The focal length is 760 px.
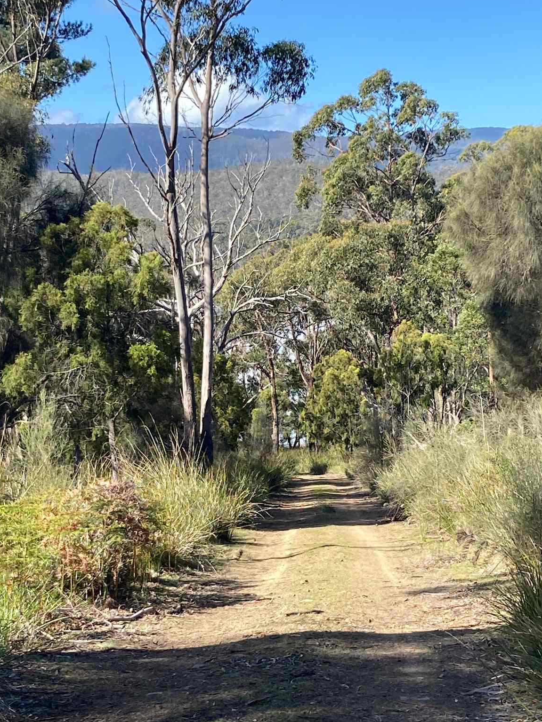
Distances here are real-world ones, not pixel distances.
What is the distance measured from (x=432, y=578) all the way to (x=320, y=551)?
2.24 metres

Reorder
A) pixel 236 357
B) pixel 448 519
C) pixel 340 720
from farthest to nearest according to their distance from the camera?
pixel 236 357 → pixel 448 519 → pixel 340 720

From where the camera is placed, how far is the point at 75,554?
263 inches

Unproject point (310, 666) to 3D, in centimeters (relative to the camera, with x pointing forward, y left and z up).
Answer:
(503, -26, -202)

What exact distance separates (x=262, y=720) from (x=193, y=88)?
16.5 m

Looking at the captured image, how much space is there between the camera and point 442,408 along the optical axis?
18408 millimetres

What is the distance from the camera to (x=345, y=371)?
3007cm

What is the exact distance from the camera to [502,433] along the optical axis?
11.2 metres

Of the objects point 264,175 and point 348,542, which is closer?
point 348,542

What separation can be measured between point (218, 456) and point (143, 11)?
10377mm

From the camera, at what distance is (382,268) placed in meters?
30.0

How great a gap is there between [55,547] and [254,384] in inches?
1610

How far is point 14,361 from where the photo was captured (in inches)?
651

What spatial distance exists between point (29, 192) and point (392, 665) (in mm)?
14942

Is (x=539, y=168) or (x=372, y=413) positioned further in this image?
(x=372, y=413)

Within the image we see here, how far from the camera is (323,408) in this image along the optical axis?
3048 cm

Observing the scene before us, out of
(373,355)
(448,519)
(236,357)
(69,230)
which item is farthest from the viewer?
(236,357)

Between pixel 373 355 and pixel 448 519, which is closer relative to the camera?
pixel 448 519

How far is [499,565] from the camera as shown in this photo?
7.98m

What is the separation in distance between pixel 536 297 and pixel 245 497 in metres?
9.91

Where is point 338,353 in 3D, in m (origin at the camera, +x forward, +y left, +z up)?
(30.80, -2.76, 0.29)

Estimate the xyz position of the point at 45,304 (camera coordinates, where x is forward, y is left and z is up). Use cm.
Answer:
(1594, 474, 119)

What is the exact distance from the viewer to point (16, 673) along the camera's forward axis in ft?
16.1
